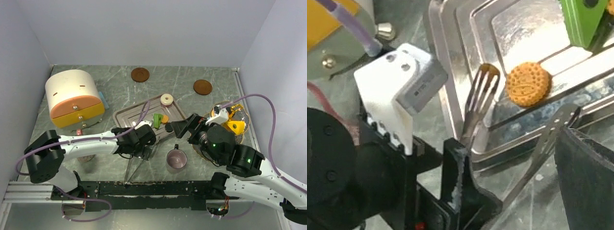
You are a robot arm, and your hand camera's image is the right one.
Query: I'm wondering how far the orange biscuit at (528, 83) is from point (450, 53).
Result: About 13.3 cm.
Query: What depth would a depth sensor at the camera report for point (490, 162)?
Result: Somewhere near 45.6 cm.
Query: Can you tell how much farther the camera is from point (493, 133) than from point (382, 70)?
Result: 17.4 cm.
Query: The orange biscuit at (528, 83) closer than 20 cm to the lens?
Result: no
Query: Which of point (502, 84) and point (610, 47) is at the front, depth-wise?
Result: Should be point (610, 47).
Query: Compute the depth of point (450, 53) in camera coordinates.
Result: Looks like 53.4 cm.
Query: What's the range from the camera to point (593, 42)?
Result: It's about 41.7 cm away.
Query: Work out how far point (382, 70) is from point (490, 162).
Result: About 19.9 cm.
